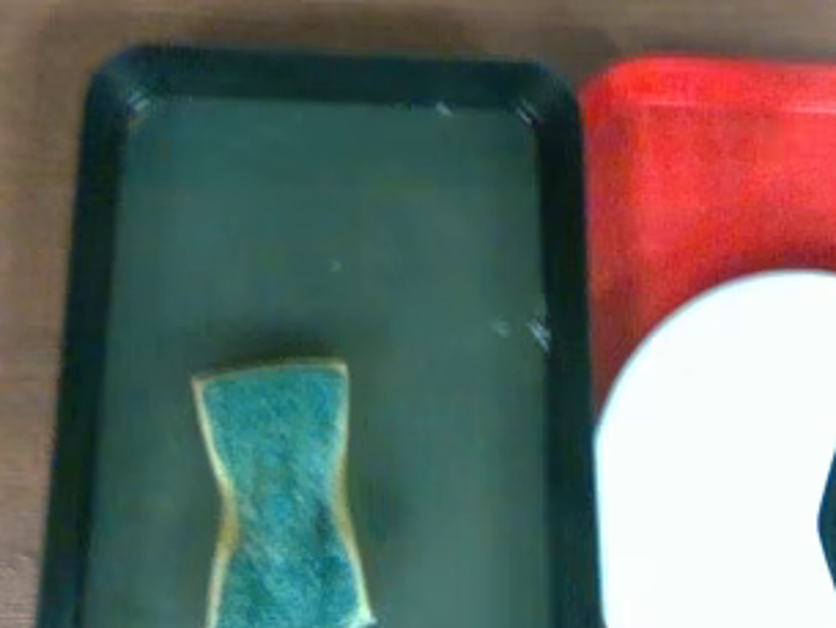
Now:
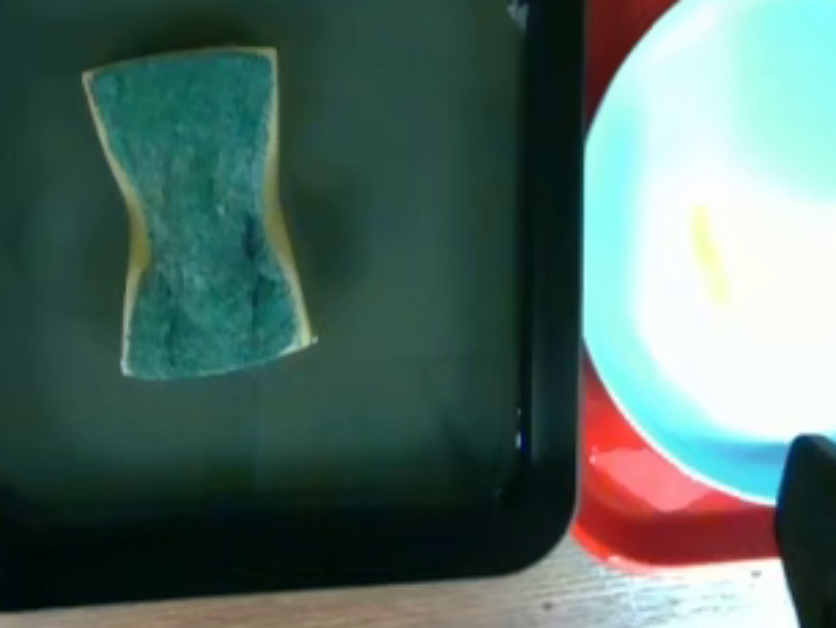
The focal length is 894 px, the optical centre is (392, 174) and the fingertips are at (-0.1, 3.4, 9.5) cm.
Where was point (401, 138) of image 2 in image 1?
[447, 437]
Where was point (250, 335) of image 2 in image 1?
[320, 611]
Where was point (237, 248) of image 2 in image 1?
[311, 531]
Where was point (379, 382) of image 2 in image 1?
out of view
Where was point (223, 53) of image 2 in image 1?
[306, 368]
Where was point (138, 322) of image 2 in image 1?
[226, 595]
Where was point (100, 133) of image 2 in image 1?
[205, 430]
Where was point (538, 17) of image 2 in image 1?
[556, 337]
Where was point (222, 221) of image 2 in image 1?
[300, 508]
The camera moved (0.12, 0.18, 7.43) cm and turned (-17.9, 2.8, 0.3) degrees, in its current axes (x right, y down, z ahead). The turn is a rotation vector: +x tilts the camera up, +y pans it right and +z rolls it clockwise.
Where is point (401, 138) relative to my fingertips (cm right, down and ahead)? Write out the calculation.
In image 1: (447, 437)
Lens distortion: small, but the parallax is too slight for a reliable depth
Depth: about 28.5 cm
Right of the camera = (x - centre x) * depth / focal length = (401 - 392) * 28.5 / 894 = 0.3 cm
Down from the camera = (y - centre y) * depth / focal length = (138 - 174) * 28.5 / 894 = -1.1 cm
From the fingertips = (right, down, depth) - fingertips = (0.3, -1.1, 28.5) - (-0.1, 3.4, 9.5) = (0.4, -4.5, 19.0) cm
Between the fingers? no
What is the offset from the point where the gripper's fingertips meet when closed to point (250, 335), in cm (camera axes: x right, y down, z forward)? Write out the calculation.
In image 1: (320, 611)
Lens distortion: small
With the camera's turn undone = (320, 611) rotated by (17.9, -2.8, -0.3) degrees = (286, 304)
Parallax in x = 286 - 250 = 36 px
Pixels from centre = 286 - 392 = -106 px
Depth = (focal length * move right - pixels from centre * move ahead) / parallax = (894 * 0.12 - (-106) * 7.43) / 36 = (107.28 - (-787.58)) / 36 = 894.86 / 36 = 24.9 cm
Right of the camera = (x - centre x) * depth / focal length = (250 - 392) * 24.9 / 894 = -4.0 cm
Down from the camera = (y - centre y) * depth / focal length = (335 - 174) * 24.9 / 894 = 4.5 cm
From the fingertips = (right, down, depth) - fingertips = (-4.0, 4.5, 24.9) - (-0.1, 3.4, 9.5) = (-3.9, 1.1, 15.4) cm
Between the fingers? no
